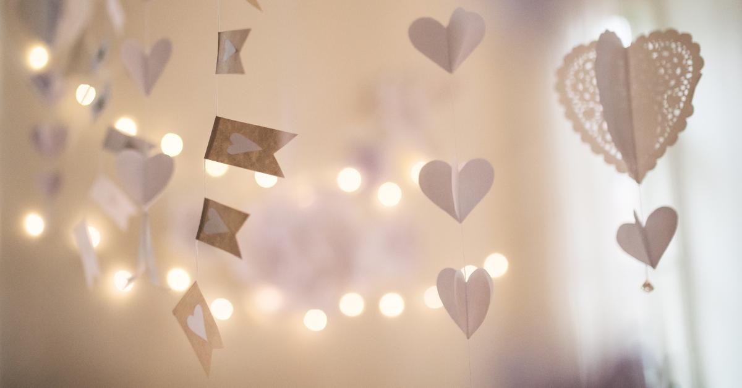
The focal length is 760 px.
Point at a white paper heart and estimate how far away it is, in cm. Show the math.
Location: (456, 185)
Edges: (420, 188), (491, 183)
Apparent size = √((491 - 420)² + (188 - 183)²) = 71 px
Actual size ≈ 4.6 cm
Depth = focal length · actual size / apparent size = 760 · 4.6 / 71 = 49.2 cm
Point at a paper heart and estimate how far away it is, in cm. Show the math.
Location: (631, 96)
Edges: (586, 141), (689, 36)
Apparent size = √((689 - 586)² + (141 - 36)²) = 147 px
Actual size ≈ 10.1 cm
Depth = focal length · actual size / apparent size = 760 · 10.1 / 147 = 52.2 cm
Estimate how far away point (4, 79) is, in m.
0.646
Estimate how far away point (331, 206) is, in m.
0.595
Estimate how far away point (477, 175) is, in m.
0.489
